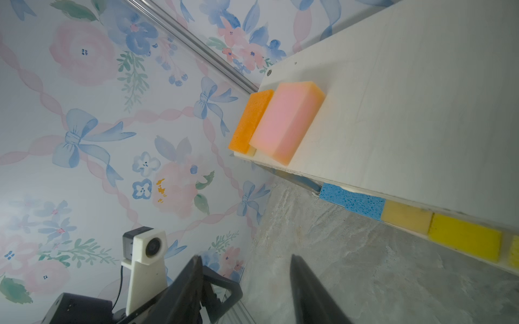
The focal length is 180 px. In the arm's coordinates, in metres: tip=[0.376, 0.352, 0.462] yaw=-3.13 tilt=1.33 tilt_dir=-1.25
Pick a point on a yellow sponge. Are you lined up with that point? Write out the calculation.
Yellow sponge: pixel (409, 217)
Spot straight below the gripper: (445, 308)
Gap right in the image ≈ 0.032 m (measured parallel to the ground, though from here the point appears left of the landing spot)
Gap up in the image ≈ 0.118 m
Image right, in the arm's axes = (cos(yaw), sin(yaw)) = (cos(-3.13), sin(-3.13)) = (-1.000, -0.012)
Image up, in the arm's axes = (-sin(yaw), cos(yaw)) = (0.012, -1.000)
Move = gap right * image right + gap up * image up = 0.032 * (-1.000, -0.012) + 0.118 * (0.012, -1.000) = (-0.031, -0.118) m
Target = tip + move = (0.376, 0.352) + (-0.031, -0.118) = (0.345, 0.234) m
Length of the move = sqrt((-0.031)^2 + (-0.118)^2) = 0.122 m
Lined up (within 0.02 m)? 0.122 >= 0.02, so no
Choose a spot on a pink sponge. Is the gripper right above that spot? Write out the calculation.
Pink sponge: pixel (296, 101)
Spot straight below the gripper: (445, 308)
Gap right in the image ≈ 0.023 m (measured parallel to the ground, though from here the point appears left of the landing spot)
Gap up in the image ≈ 0.184 m
Image right, in the arm's axes = (cos(yaw), sin(yaw)) = (cos(-3.13), sin(-3.13)) = (-1.000, -0.012)
Image up, in the arm's axes = (-sin(yaw), cos(yaw)) = (0.012, -1.000)
Move = gap right * image right + gap up * image up = 0.023 * (-1.000, -0.012) + 0.184 * (0.012, -1.000) = (-0.021, -0.184) m
Target = tip + move = (0.376, 0.352) + (-0.021, -0.184) = (0.355, 0.168) m
Length of the move = sqrt((-0.021)^2 + (-0.184)^2) = 0.185 m
Lined up (within 0.02 m)? 0.185 >= 0.02, so no
